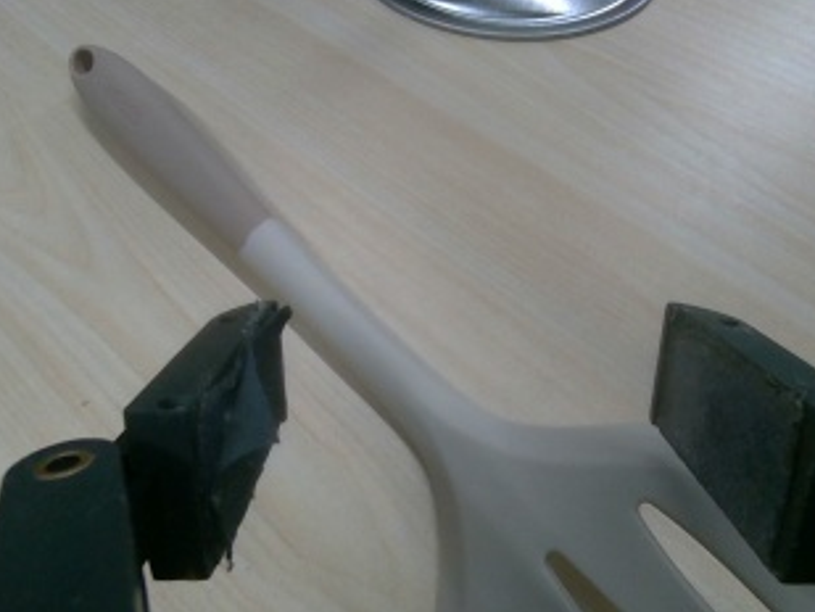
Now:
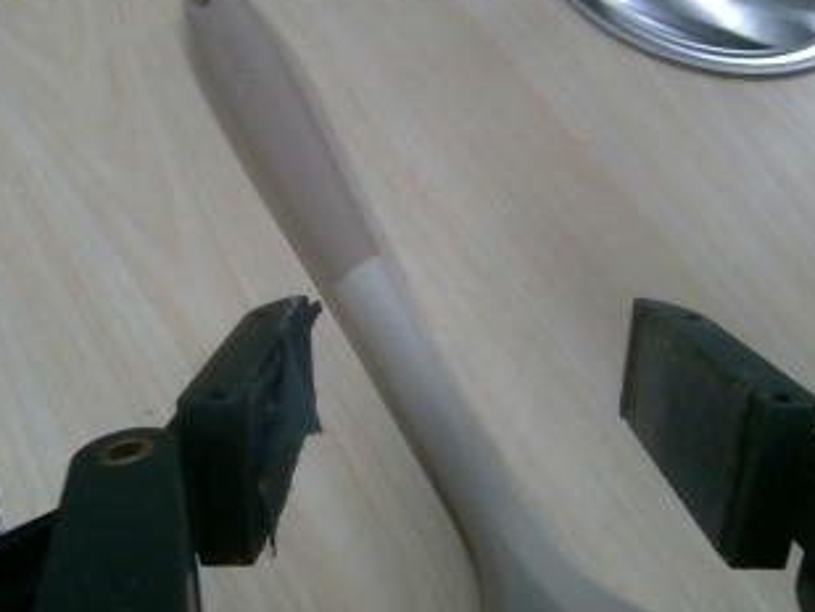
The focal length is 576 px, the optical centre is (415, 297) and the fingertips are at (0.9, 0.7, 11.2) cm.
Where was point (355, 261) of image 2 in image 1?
[250, 228]
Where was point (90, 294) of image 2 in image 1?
[17, 319]
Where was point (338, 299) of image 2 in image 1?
[244, 265]
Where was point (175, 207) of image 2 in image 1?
[88, 234]
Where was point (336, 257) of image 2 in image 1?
[240, 237]
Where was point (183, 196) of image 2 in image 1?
[94, 224]
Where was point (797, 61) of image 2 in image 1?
[611, 16]
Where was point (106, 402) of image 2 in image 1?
[43, 404]
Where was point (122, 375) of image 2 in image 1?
[55, 378]
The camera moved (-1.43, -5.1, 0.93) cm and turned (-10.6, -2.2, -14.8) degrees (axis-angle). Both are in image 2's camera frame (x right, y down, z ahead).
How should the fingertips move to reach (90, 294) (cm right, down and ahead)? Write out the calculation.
Same point in image 1: (17, 319)
Lens distortion: small
With the camera's turn undone = (17, 319) rotated by (10.6, 2.2, 14.8) degrees = (60, 113)
Disparity in y = 113 − 294 = -181 px
Pixels from centre = 113 − 297 = -184 px
Depth = (focal length × move down − pixels from centre × move ahead) ÷ disparity = (576 × (-5.1) − (-184) × 0.93) ÷ (-181) = (-2937.6 − (-171.12)) ÷ (-181) = -2766.48 ÷ (-181) = 15.3 cm
Right of the camera = (x − centre x) × depth ÷ focal length = (90 − 415) × 15.3 ÷ 576 = -8.6 cm
Down from the camera = (y − centre y) × depth ÷ focal length = (294 − 297) × 15.3 ÷ 576 = -0.1 cm
From the fingertips = (right, down, depth) − fingertips = (-8.6, -0.1, 15.3) − (0.9, 0.7, 11.2) = (-9.5, -0.8, 4.1) cm
If I closed now, would that point be between the fingertips? no
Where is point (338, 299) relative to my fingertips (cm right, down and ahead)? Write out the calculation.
Same point in image 1: (244, 265)
Lens distortion: small
With the camera's turn undone = (244, 265) rotated by (10.6, 2.2, 14.8) degrees = (290, 116)
Disparity in y = 116 − 299 = -183 px
Pixels from centre = 116 − 297 = -181 px
Depth = (focal length × move down − pixels from centre × move ahead) ÷ disparity = (576 × (-5.1) − (-181) × 0.93) ÷ (-183) = (-2937.6 − (-168.33)) ÷ (-183) = -2769.27 ÷ (-183) = 15.1 cm
Right of the camera = (x − centre x) × depth ÷ focal length = (338 − 415) × 15.1 ÷ 576 = -2.0 cm
Down from the camera = (y − centre y) × depth ÷ focal length = (299 − 297) × 15.1 ÷ 576 = 0.1 cm
From the fingertips = (right, down, depth) − fingertips = (-2.0, 0.1, 15.1) − (0.9, 0.7, 11.2) = (-2.9, -0.6, 3.9) cm
If I closed now, would that point be between the fingertips? no
